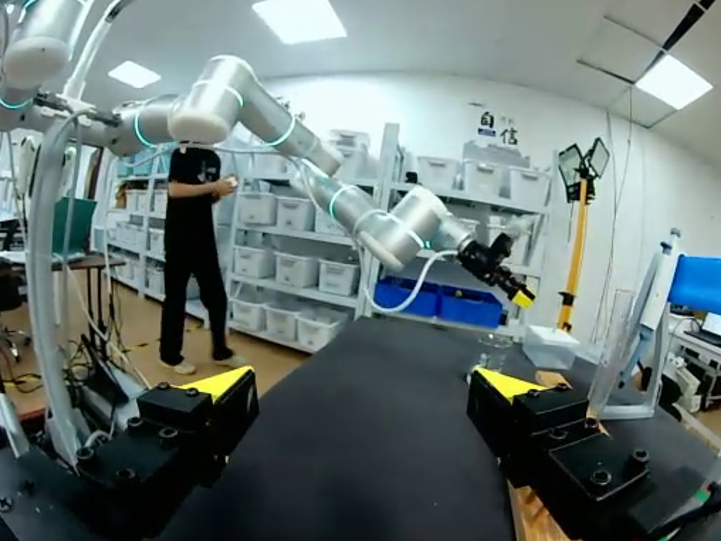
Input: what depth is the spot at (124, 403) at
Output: 69.5 centimeters
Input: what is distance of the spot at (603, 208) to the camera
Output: 190.2 centimeters
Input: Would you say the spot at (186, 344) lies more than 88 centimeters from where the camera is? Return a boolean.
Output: true
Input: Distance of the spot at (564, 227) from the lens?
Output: 206.1 centimeters
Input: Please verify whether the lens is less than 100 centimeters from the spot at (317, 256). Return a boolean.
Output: false
